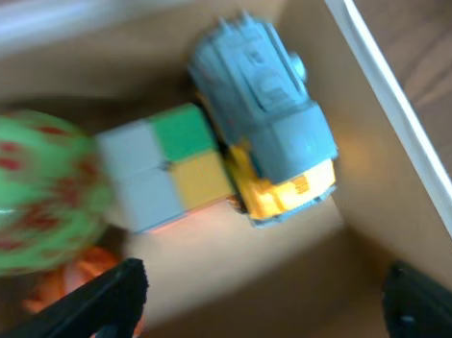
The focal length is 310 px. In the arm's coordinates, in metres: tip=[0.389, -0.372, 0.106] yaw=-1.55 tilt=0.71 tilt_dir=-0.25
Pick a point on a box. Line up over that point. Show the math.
Box: at (87, 65)
Going straight down, the gripper lands at: (218, 254)
Offset right in the picture: about -0.070 m
Offset up in the picture: about 0.088 m
Picture right, in the arm's axes = (cos(yaw), sin(yaw)) = (cos(-1.55), sin(-1.55)) = (0.021, -1.000)
Picture up, in the arm's axes = (-sin(yaw), cos(yaw)) = (1.000, 0.021)
Move = offset right * picture right + offset up * picture up = -0.070 * (0.021, -1.000) + 0.088 * (1.000, 0.021) = (0.087, 0.072) m
Target = tip + move = (0.389, -0.372) + (0.087, 0.072) = (0.476, -0.300) m
Distance to move = sqrt(0.087^2 + 0.072^2) = 0.113 m
Already lined up (within 0.02 m)? 0.113 >= 0.02, so no
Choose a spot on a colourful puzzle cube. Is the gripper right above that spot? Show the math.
Colourful puzzle cube: at (165, 166)
Going straight down, the gripper lands at: (218, 254)
Offset right in the picture: about -0.031 m
Offset up in the picture: about 0.043 m
Picture right, in the arm's axes = (cos(yaw), sin(yaw)) = (cos(-1.55), sin(-1.55)) = (0.021, -1.000)
Picture up, in the arm's axes = (-sin(yaw), cos(yaw)) = (1.000, 0.021)
Move = offset right * picture right + offset up * picture up = -0.031 * (0.021, -1.000) + 0.043 * (1.000, 0.021) = (0.042, 0.032) m
Target = tip + move = (0.389, -0.372) + (0.042, 0.032) = (0.431, -0.340) m
Distance to move = sqrt(0.042^2 + 0.032^2) = 0.053 m
Lined up (within 0.02 m)? 0.053 >= 0.02, so no
